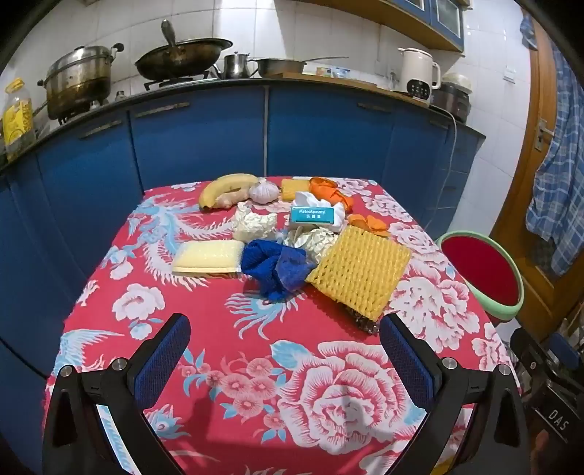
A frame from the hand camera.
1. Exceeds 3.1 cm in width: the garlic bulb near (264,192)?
yes
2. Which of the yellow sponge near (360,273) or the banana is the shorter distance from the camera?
yellow sponge
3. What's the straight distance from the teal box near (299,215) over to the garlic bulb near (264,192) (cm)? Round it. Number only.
16
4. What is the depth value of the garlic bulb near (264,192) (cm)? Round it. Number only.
39
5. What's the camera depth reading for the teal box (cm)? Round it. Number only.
25
